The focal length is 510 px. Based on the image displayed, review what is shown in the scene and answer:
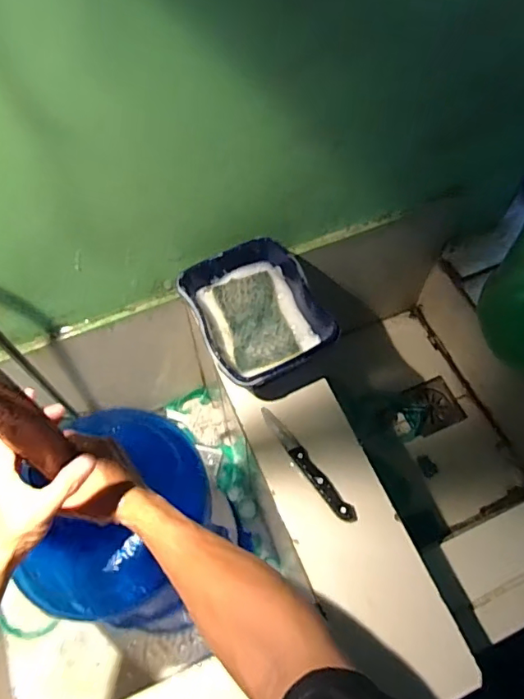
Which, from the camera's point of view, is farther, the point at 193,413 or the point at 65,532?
the point at 193,413

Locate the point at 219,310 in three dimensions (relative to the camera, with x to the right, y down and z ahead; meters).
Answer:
(-0.060, -0.056, 0.732)

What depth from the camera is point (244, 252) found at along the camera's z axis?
73.4cm

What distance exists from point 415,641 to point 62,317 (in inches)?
24.49

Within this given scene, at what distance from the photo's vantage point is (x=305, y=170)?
717mm

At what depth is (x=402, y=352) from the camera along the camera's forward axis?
1.190m

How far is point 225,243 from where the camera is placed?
30.23 inches

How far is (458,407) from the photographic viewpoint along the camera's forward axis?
110.9 centimetres

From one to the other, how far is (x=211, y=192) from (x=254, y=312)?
174mm

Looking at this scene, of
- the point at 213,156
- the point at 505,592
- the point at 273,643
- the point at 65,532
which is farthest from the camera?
the point at 505,592

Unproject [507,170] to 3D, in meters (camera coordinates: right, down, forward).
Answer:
(0.439, -0.320, 0.918)

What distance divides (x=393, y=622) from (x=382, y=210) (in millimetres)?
603

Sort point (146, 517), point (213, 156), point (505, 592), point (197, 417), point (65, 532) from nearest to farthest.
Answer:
point (146, 517) < point (65, 532) < point (213, 156) < point (505, 592) < point (197, 417)

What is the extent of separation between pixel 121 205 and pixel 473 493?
0.838 m

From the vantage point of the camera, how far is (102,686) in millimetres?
864

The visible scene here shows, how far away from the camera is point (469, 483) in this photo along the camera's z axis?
1022 millimetres

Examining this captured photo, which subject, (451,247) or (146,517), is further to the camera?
(451,247)

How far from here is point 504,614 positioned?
719mm

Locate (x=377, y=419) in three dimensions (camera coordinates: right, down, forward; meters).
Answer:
(0.242, 0.147, 1.074)

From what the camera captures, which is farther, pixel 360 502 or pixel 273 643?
pixel 360 502

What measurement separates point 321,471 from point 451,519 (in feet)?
1.541

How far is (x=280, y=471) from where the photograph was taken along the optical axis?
2.161 feet

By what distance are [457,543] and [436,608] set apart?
204mm
